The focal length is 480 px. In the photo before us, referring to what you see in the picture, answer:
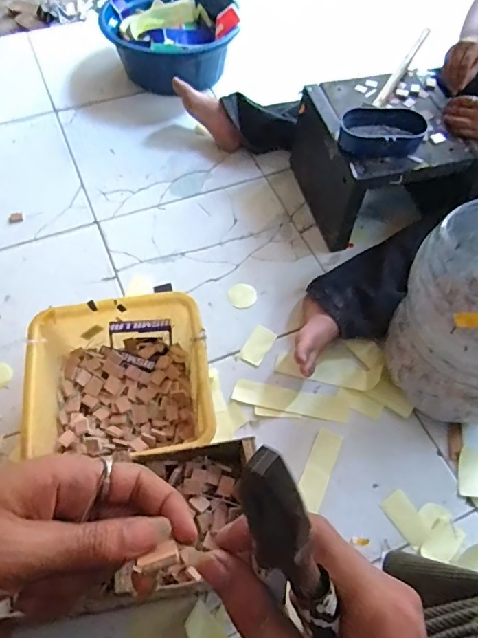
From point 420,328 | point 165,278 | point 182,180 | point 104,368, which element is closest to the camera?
point 420,328

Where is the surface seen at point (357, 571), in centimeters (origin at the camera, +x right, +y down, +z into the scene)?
(4.9, 10.5, 20.0)

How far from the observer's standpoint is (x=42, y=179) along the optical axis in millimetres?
1082

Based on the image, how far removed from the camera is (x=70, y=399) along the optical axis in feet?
2.54

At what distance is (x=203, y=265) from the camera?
98.3 centimetres

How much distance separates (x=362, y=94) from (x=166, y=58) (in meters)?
0.50

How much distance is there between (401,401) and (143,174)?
2.380 feet

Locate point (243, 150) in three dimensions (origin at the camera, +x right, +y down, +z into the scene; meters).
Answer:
(0.010, -0.394, 1.131)

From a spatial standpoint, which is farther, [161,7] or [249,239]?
[161,7]

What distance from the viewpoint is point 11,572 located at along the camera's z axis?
20.8 centimetres

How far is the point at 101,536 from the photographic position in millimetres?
228

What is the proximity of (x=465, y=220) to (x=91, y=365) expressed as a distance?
632 millimetres

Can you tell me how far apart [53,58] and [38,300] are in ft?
2.38

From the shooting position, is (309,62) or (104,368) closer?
(104,368)

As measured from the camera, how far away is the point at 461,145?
862 mm

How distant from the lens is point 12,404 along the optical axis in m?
0.81

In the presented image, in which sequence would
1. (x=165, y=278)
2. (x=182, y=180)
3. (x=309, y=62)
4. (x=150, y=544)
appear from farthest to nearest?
1. (x=309, y=62)
2. (x=182, y=180)
3. (x=165, y=278)
4. (x=150, y=544)

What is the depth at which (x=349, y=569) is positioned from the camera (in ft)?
0.66

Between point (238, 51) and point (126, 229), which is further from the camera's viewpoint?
point (238, 51)

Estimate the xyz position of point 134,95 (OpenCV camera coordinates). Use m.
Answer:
(-0.267, -0.570, 1.230)

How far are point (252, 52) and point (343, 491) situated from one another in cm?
121.3

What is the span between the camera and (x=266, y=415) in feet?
2.73

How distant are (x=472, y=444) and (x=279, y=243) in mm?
518
